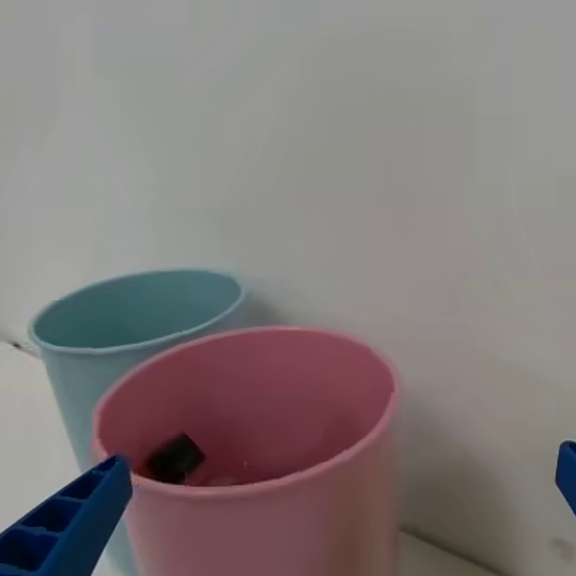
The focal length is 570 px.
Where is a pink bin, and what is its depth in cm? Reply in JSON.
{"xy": [275, 559], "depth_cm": 25.3}
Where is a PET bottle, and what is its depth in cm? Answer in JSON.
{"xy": [178, 458], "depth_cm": 36.6}
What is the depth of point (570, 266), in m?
0.335
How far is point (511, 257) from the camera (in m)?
0.355
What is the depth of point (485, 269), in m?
0.368
